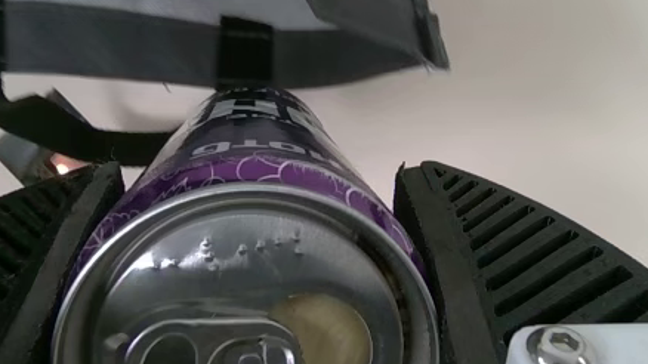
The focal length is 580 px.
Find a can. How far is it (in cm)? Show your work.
Pixel: (247, 349)
Endpoints: (67, 293), (426, 293)
Size in the image = 426 − 67 = 359 px
True size ≈ 5.0 cm
Distance from the camera = focal length × true size / size in the image = 580 × 5.0 / 359 = 8.1 cm
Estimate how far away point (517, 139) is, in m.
0.38
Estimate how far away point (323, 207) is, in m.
0.08
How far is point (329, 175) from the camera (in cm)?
8.7
